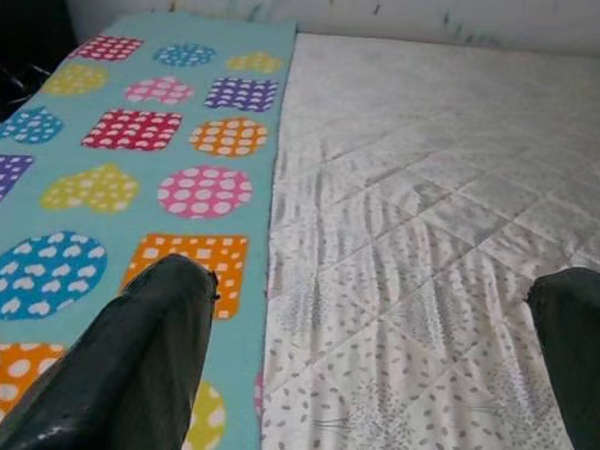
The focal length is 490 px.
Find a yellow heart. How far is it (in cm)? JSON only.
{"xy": [103, 187], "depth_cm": 68.3}
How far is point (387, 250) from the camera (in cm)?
63.4
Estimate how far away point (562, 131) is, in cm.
93.4
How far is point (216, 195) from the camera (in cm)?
69.0
